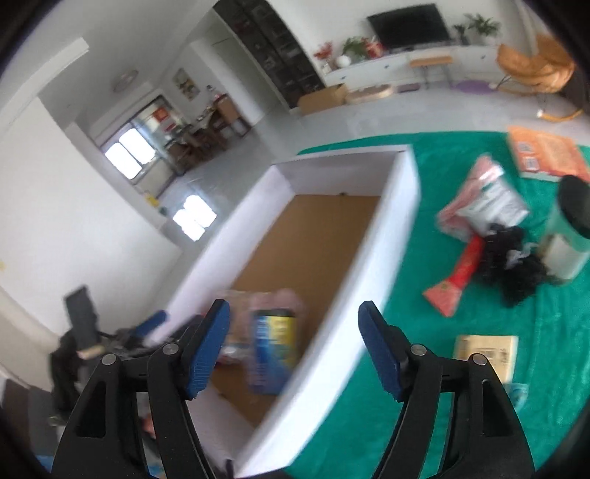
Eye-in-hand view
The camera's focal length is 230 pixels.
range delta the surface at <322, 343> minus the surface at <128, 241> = -141 cm
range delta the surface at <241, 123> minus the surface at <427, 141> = 349 cm
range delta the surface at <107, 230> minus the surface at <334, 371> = 121 cm
